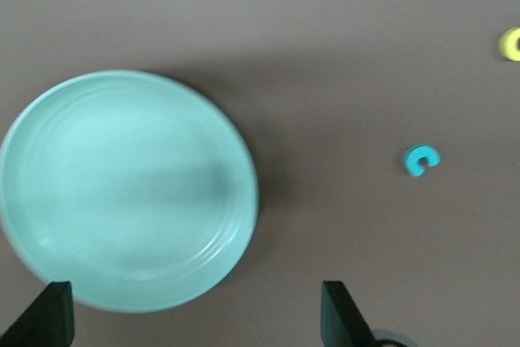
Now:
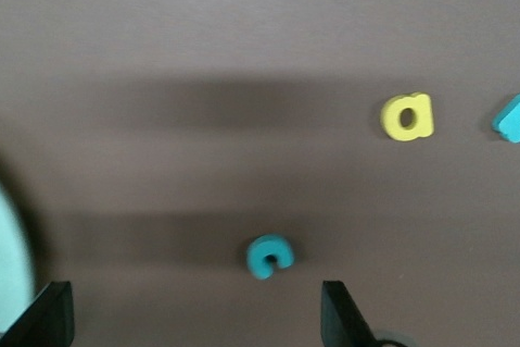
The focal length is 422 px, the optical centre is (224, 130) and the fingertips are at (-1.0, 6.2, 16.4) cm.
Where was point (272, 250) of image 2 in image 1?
[423, 153]
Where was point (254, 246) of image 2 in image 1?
[410, 151]
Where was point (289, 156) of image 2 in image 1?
[432, 80]
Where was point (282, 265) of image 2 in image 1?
[431, 164]
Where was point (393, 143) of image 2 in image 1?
[510, 63]
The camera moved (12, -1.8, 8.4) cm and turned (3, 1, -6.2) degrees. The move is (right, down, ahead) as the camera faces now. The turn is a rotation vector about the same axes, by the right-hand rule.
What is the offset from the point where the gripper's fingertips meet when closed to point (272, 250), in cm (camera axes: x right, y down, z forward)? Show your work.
Same point in image 1: (423, 153)
Lens distortion: small
Corrected for the turn = (423, 153) rotated by (-3, -1, 6.2) degrees = (410, 196)
Shift in x = 410 − 272 = 138 px
Pixels from centre = 410 − 224 = 186 px
Depth = (focal length × move right − pixels from centre × move ahead) ÷ shift = (422 × 12 − 186 × 8.4) ÷ 138 = (5064 − 1562.4) ÷ 138 = 3501.6 ÷ 138 = 25.4 cm
Right of the camera = (x − centre x) × depth ÷ focal length = (272 − 224) × 25.4 ÷ 422 = 2.9 cm
Down from the camera = (y − centre y) × depth ÷ focal length = (250 − 130) × 25.4 ÷ 422 = 7.2 cm
From the fingertips = (right, down, depth) − fingertips = (2.9, 7.2, 25.4) − (-1.0, 6.2, 16.4) = (3.9, 1.0, 9.0) cm
Is that point where the fingertips would close? no
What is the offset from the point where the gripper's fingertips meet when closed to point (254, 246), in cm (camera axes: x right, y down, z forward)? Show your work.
Same point in image 1: (410, 151)
Lens distortion: small
Corrected for the turn = (410, 151) rotated by (-3, -1, 6.2) degrees = (398, 193)
Shift in x = 398 − 254 = 144 px
Pixels from centre = 398 − 224 = 174 px
Depth = (focal length × move right − pixels from centre × move ahead) ÷ shift = (422 × 12 − 174 × 8.4) ÷ 144 = (5064 − 1461.6) ÷ 144 = 3602.4 ÷ 144 = 25.0 cm
Right of the camera = (x − centre x) × depth ÷ focal length = (254 − 224) × 25.0 ÷ 422 = 1.8 cm
Down from the camera = (y − centre y) × depth ÷ focal length = (246 − 130) × 25.0 ÷ 422 = 6.9 cm
From the fingertips = (right, down, depth) − fingertips = (1.8, 6.9, 25.0) − (-1.0, 6.2, 16.4) = (2.8, 0.7, 8.6) cm
Is that point where the fingertips would close? no
